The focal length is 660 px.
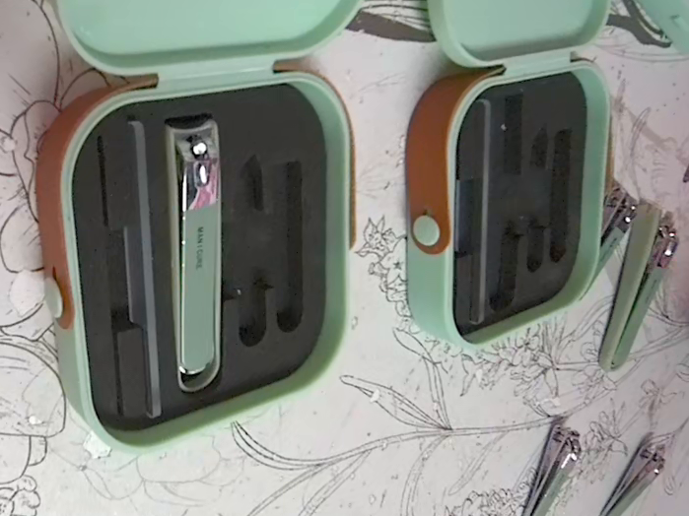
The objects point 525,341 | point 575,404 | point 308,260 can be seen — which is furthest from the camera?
point 575,404

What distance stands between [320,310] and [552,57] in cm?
14.6

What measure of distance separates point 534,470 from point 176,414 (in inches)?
9.76

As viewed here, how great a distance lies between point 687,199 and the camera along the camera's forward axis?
0.460m

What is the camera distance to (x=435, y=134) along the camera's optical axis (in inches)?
11.01

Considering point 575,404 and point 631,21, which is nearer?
point 631,21

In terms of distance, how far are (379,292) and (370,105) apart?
7.3cm

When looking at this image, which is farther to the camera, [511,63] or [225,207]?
[511,63]

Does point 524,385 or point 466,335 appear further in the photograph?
point 524,385

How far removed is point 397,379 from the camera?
0.313m

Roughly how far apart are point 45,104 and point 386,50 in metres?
0.139

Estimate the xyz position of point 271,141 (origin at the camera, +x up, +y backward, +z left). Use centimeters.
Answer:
(3.7, -22.4, 2.5)

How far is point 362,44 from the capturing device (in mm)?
261

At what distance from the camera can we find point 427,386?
1.075 ft

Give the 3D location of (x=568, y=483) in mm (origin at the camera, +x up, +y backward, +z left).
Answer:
(-120, -433, -117)

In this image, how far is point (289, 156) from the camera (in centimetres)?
23.0

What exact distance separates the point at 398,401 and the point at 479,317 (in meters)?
0.049

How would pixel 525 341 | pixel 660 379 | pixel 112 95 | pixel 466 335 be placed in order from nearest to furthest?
1. pixel 112 95
2. pixel 466 335
3. pixel 525 341
4. pixel 660 379

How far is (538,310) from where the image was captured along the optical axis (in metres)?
0.350

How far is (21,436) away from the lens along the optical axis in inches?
7.53

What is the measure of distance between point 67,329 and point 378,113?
14.8cm

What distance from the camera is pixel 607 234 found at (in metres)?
0.395

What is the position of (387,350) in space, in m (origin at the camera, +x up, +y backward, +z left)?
(-0.037, -0.304, -0.015)
